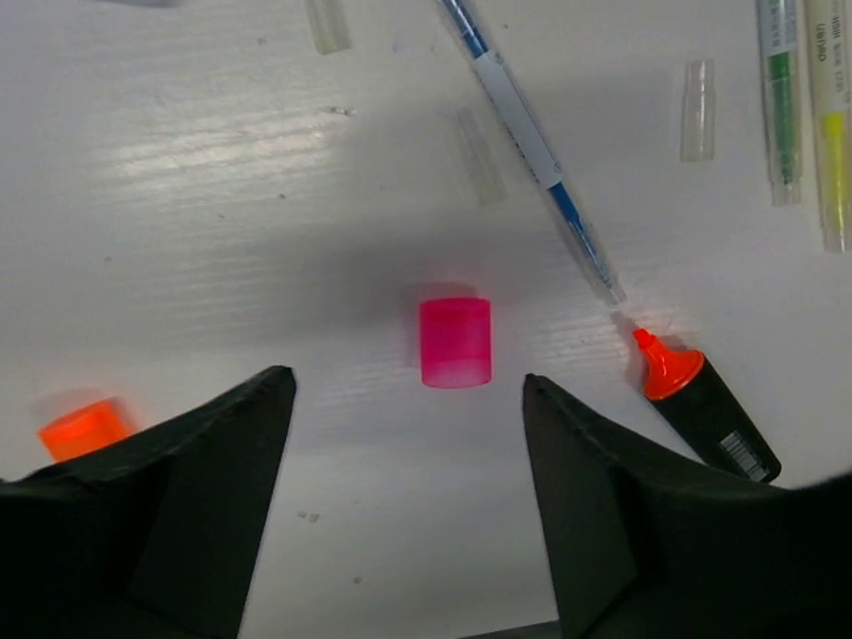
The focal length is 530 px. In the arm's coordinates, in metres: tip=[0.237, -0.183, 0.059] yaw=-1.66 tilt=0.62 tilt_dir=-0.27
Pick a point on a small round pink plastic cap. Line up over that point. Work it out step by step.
Small round pink plastic cap: at (454, 325)
Going straight down, the gripper lands at: (393, 332)
Offset right in the picture ≈ 0.022 m
Offset up in the picture ≈ 0.005 m
Picture right, in the arm's axes = (cos(yaw), sin(yaw)) = (cos(-1.66), sin(-1.66)) = (-0.089, -0.996)
Picture up, in the arm's axes = (-sin(yaw), cos(yaw)) = (0.996, -0.089)
Move = offset right * picture right + offset up * picture up = 0.022 * (-0.089, -0.996) + 0.005 * (0.996, -0.089) = (0.003, -0.022) m
Target = tip + move = (0.237, -0.183) + (0.003, -0.022) = (0.240, -0.205) m
Length of the move = sqrt(0.003^2 + (-0.022)^2) = 0.022 m
Lined up to begin with (within 0.02 m)? 0.022 >= 0.02, so no
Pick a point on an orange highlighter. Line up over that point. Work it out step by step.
Orange highlighter: at (684, 386)
Going straight down, the gripper lands at: (393, 332)
Offset right in the picture ≈ 0.111 m
Offset up in the picture ≈ -0.020 m
Picture right, in the arm's axes = (cos(yaw), sin(yaw)) = (cos(-1.66), sin(-1.66)) = (-0.089, -0.996)
Picture up, in the arm's axes = (-sin(yaw), cos(yaw)) = (0.996, -0.089)
Move = offset right * picture right + offset up * picture up = 0.111 * (-0.089, -0.996) + (-0.020) * (0.996, -0.089) = (-0.030, -0.109) m
Target = tip + move = (0.237, -0.183) + (-0.030, -0.109) = (0.207, -0.292) m
Length of the move = sqrt((-0.030)^2 + (-0.109)^2) = 0.113 m
Lined up to begin with (within 0.02 m)? 0.113 >= 0.02, so no
